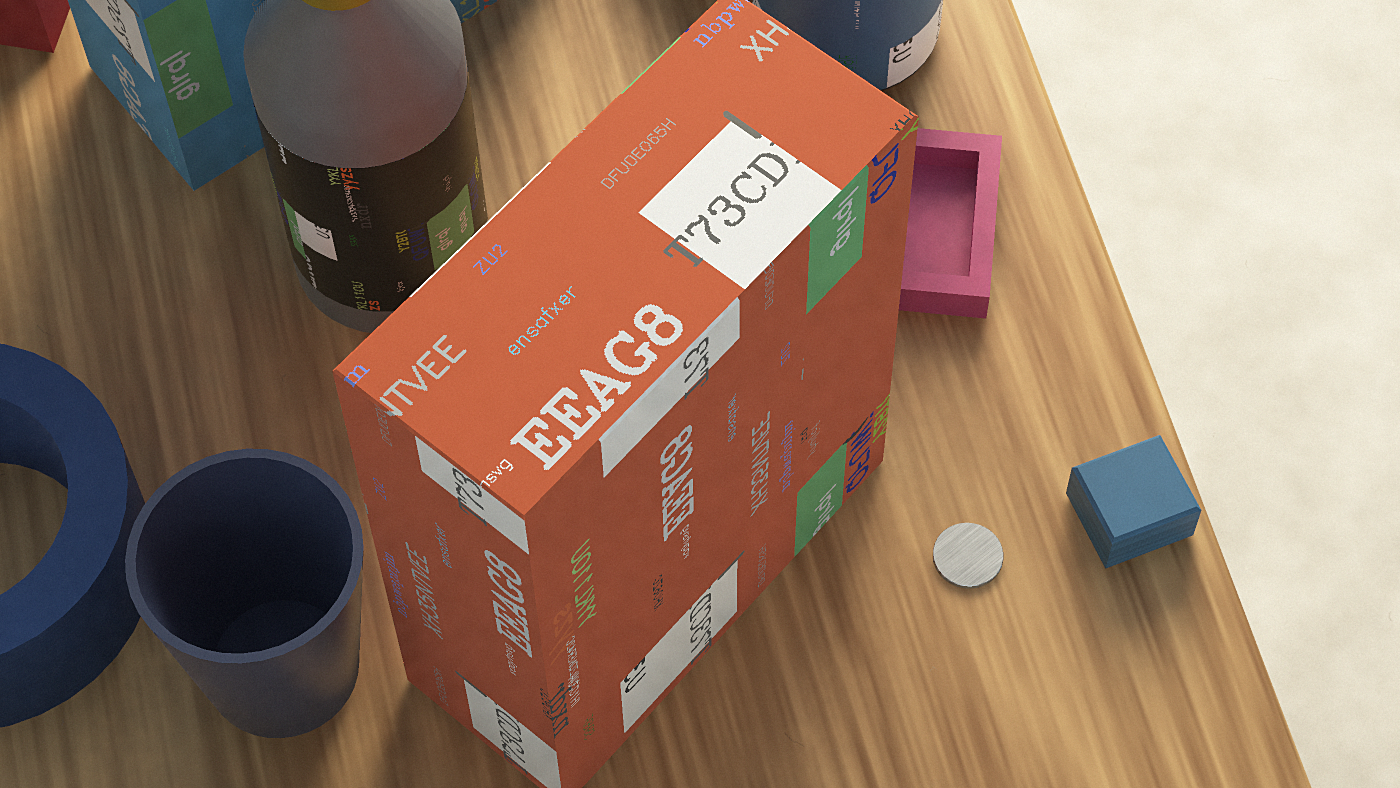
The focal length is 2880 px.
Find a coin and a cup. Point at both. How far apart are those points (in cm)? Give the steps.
Coin: at (968, 555), depth ≈ 91.3 cm
Cup: at (254, 586), depth ≈ 89.6 cm
Gap across the image ≈ 22.4 cm
Depth gap = 91.3 - 89.6 = 1.7 cm
Distance = √(gap across the image² + depth gap²) = √(22.4² + 1.7²) = 22.5 cm
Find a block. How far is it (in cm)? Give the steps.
Position in the image: (1133, 501)
Opposite edges: (1081, 520), (1185, 481)
Span in pixels = √((1185 - 1081)² + (520 - 481)²) = 111 px
Actual span ≈ 3.5 cm
Distance from the camera = focal length × actual span / span in pixels = 2880 × 3.5 / 111 = 90.8 cm
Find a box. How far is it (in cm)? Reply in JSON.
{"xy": [636, 390], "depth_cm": 71.9}
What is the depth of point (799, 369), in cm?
80.5
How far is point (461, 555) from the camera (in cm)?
76.0
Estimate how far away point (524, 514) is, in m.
0.702
